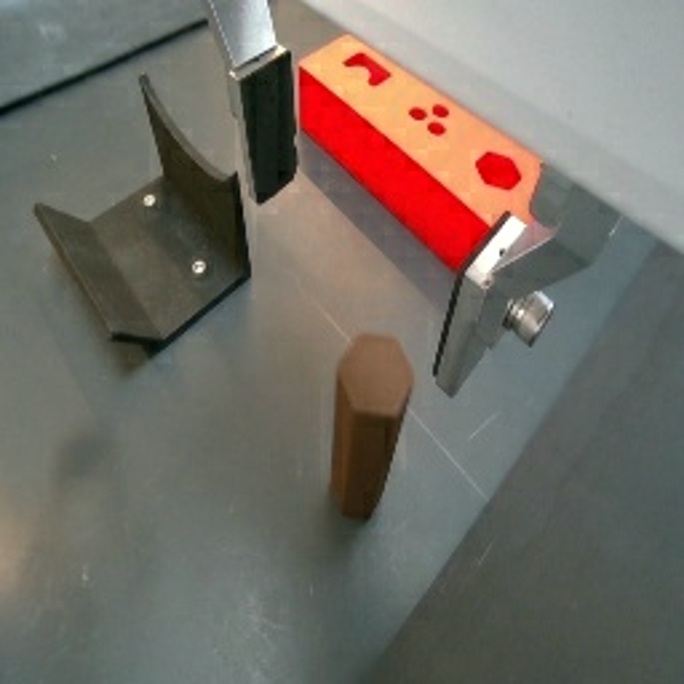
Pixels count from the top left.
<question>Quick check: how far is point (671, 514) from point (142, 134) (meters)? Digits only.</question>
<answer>0.449</answer>
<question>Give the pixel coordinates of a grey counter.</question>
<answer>(161, 535)</answer>
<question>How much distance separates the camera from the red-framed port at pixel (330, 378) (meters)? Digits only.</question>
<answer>red-framed port not found</answer>
